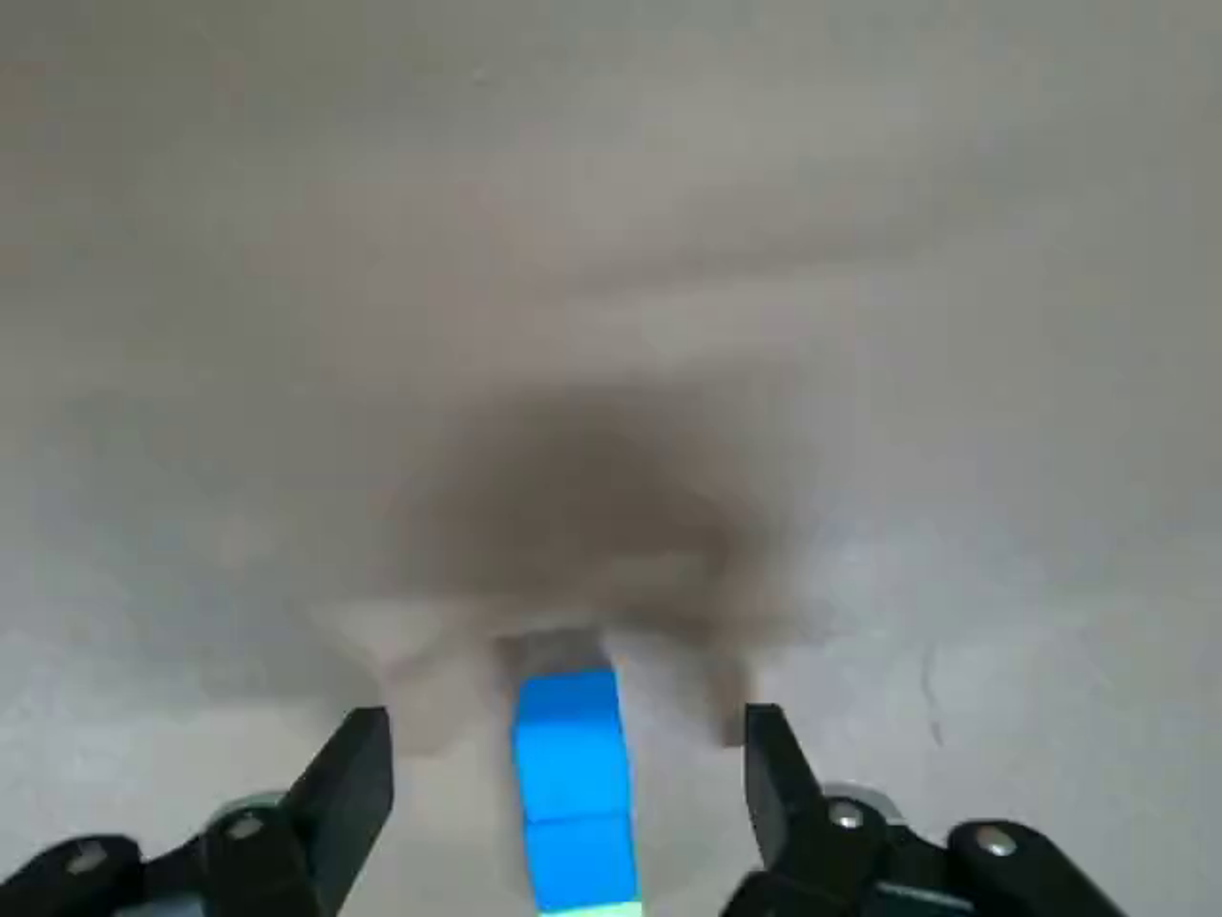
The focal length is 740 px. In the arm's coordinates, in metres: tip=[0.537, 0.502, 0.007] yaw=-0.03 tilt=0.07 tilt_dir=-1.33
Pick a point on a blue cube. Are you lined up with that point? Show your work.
Blue cube: at (568, 763)
Going straight down, the gripper lands at: (573, 720)
Gap right in the image ≈ 0.000 m
Gap up in the image ≈ 0.003 m
Image right, in the arm's axes = (cos(yaw), sin(yaw)) = (cos(-0.03), sin(-0.03)) = (1.000, -0.030)
Image up, in the arm's axes = (-sin(yaw), cos(yaw)) = (0.030, 1.000)
Move = gap right × image right + gap up × image up = 0.000 × (1.000, -0.030) + 0.003 × (0.030, 1.000) = (0.000, 0.003) m
New position = tip + move = (0.537, 0.502) + (0.000, 0.003) = (0.537, 0.505) m
Distance to move = √(0.000² + 0.003²) = 0.003 m
Lined up (within 0.02 m)? 0.003 < 0.02, so yes
